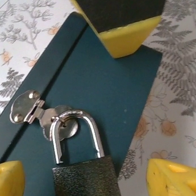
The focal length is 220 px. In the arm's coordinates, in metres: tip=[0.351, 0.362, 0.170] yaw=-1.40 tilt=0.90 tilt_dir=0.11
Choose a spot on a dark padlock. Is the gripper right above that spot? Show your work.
Dark padlock: pixel (84, 188)
Going straight down, the gripper lands at: (83, 173)
Error right in the picture ≈ 0.001 m
Error up in the picture ≈ -0.007 m
Picture right, in the arm's axes = (cos(yaw), sin(yaw)) = (cos(-1.40), sin(-1.40)) = (0.170, -0.985)
Picture up, in the arm's axes = (-sin(yaw), cos(yaw)) = (0.985, 0.170)
Move = error right * picture right + error up * picture up = 0.001 * (0.170, -0.985) + (-0.007) * (0.985, 0.170) = (-0.007, -0.002) m
Target = tip + move = (0.351, 0.362) + (-0.007, -0.002) = (0.344, 0.360) m
Distance to move = sqrt((-0.007)^2 + (-0.002)^2) = 0.007 m
Lined up (within 0.02 m)? 0.007 < 0.02, so yes
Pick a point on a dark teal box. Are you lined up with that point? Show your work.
Dark teal box: pixel (115, 86)
Going straight down, the gripper lands at: (83, 173)
Error right in the picture ≈ 0.022 m
Error up in the picture ≈ 0.053 m
Picture right, in the arm's axes = (cos(yaw), sin(yaw)) = (cos(-1.40), sin(-1.40)) = (0.170, -0.985)
Picture up, in the arm's axes = (-sin(yaw), cos(yaw)) = (0.985, 0.170)
Move = error right * picture right + error up * picture up = 0.022 * (0.170, -0.985) + 0.053 * (0.985, 0.170) = (0.056, -0.013) m
Target = tip + move = (0.351, 0.362) + (0.056, -0.013) = (0.407, 0.349) m
Distance to move = sqrt(0.056^2 + (-0.013)^2) = 0.057 m
Lined up (within 0.02 m)? 0.057 >= 0.02, so no
